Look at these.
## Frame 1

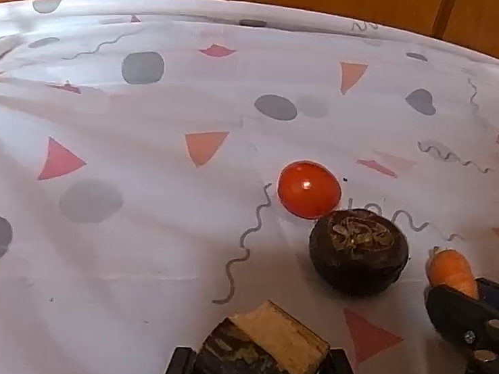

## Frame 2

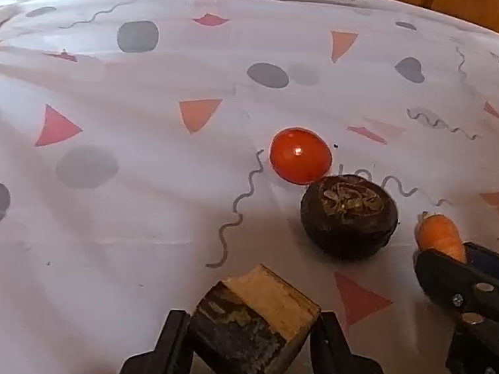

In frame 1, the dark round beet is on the right.
